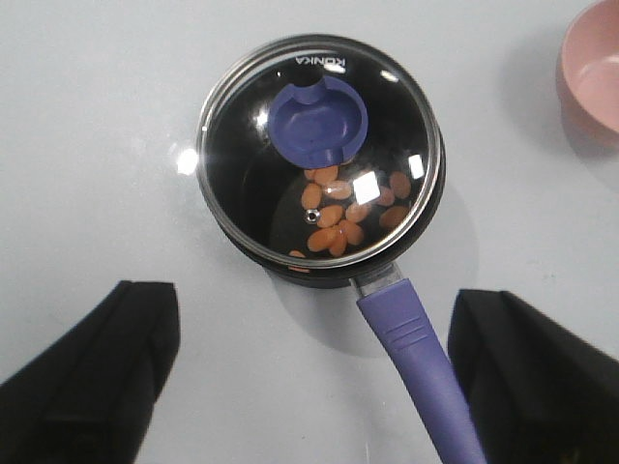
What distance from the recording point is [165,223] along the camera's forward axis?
426 mm

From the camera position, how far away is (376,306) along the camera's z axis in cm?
31.2

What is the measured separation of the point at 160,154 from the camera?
1.467ft

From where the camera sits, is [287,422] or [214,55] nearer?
[287,422]

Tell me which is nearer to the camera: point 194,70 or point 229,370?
point 229,370

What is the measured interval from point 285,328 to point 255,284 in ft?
0.146

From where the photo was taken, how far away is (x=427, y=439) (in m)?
0.359

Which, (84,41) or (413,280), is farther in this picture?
(84,41)

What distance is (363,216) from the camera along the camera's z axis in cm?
39.0

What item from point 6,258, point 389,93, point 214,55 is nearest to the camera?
point 389,93

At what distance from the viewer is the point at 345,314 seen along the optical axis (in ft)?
1.283

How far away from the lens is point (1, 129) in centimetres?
46.7

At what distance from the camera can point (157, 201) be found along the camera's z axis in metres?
0.433

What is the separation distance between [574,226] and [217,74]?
13.85 inches

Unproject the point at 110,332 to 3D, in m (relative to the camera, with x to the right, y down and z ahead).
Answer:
(-0.037, 0.023, 0.089)

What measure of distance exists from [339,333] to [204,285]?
0.122 metres

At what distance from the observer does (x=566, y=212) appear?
1.319ft

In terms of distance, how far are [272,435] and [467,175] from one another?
269 mm

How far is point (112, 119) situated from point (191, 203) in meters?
0.121

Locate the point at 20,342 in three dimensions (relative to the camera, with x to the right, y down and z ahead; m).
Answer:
(-0.243, 0.111, 0.402)

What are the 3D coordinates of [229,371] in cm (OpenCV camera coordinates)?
(-6.5, 13.0, 38.5)

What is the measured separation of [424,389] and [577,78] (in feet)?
1.059

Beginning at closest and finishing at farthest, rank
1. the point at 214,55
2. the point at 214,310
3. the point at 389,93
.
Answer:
the point at 389,93, the point at 214,310, the point at 214,55
